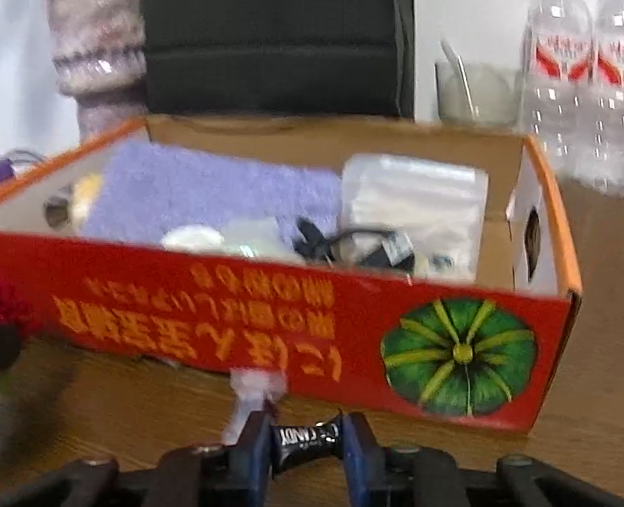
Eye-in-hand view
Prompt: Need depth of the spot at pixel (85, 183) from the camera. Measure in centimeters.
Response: Roughly 28.8 centimeters.

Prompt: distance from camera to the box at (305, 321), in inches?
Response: It's 7.7 inches away.

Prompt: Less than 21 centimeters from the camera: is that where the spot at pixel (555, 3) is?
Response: no

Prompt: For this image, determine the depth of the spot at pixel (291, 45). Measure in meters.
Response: It's about 0.425 meters away.

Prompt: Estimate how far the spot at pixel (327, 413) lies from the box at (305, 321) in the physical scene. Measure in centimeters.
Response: I get 4.5 centimeters.

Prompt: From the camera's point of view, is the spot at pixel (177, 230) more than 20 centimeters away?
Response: yes

